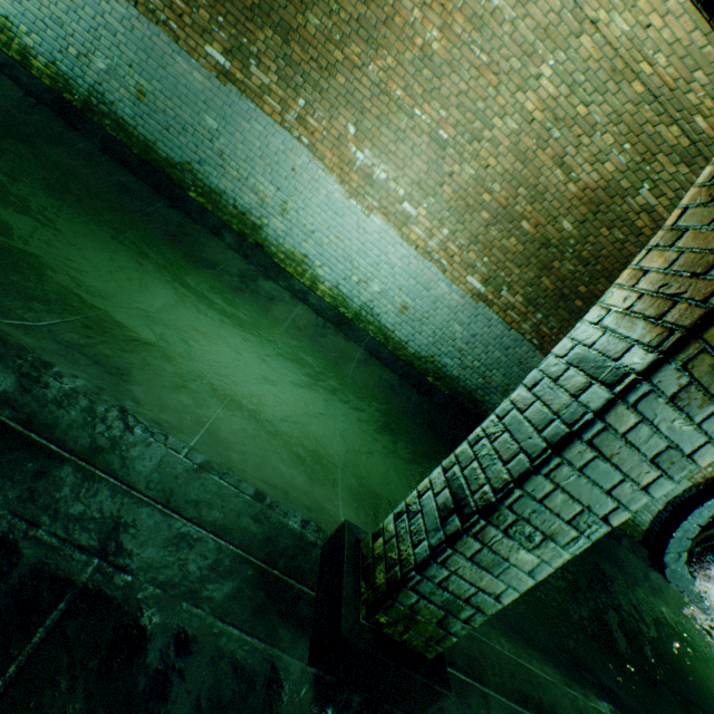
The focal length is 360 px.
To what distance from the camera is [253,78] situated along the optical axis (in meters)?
5.03

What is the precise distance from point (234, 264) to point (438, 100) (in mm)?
3681

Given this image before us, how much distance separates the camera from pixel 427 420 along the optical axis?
6215 mm

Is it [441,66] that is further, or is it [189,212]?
[189,212]

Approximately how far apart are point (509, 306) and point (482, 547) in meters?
5.37

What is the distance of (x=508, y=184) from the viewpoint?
5172 millimetres

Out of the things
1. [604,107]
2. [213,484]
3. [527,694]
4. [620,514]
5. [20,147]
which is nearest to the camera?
[620,514]

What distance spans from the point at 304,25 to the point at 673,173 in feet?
16.2

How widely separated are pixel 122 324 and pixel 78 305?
0.32 metres

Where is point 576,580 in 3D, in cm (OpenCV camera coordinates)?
(349, 357, 569)

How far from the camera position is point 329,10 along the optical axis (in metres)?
4.53

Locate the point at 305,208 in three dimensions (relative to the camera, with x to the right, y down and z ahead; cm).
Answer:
(-82, -235, 562)

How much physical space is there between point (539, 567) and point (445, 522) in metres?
0.40

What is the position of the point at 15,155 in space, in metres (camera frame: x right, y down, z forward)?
(-3.95, -2.33, 4.12)

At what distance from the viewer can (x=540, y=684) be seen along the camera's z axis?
239 centimetres

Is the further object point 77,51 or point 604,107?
point 77,51

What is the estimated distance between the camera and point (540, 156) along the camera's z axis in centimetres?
478

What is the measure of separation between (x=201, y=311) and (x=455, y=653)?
413 centimetres

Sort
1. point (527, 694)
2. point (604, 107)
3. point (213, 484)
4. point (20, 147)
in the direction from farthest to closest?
point (20, 147) → point (604, 107) → point (527, 694) → point (213, 484)

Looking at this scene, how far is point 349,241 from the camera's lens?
5.79 m

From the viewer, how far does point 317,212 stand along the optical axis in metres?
5.64

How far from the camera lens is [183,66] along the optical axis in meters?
5.01

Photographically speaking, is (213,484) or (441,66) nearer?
(213,484)
